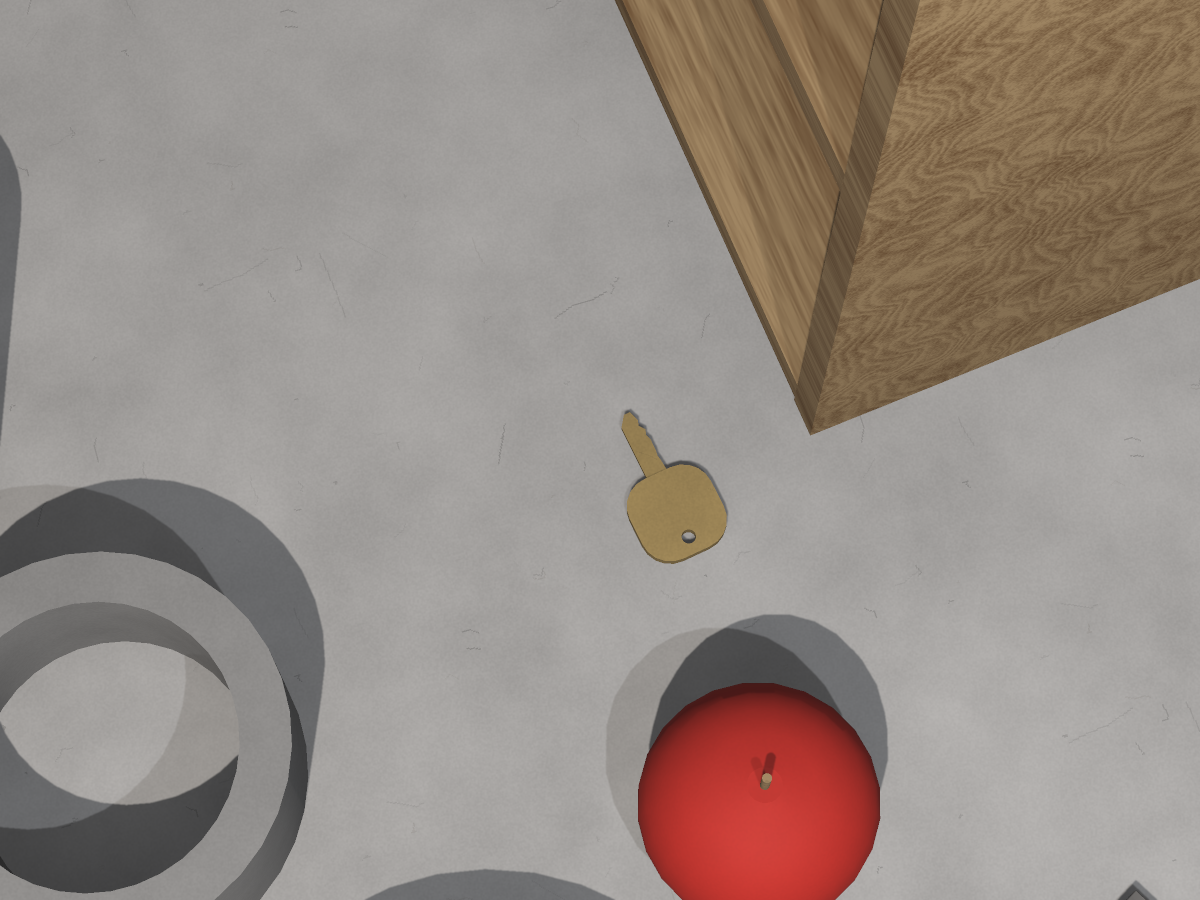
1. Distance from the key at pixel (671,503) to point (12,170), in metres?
0.214
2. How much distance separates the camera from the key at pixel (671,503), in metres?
0.849
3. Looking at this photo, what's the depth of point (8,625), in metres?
0.793
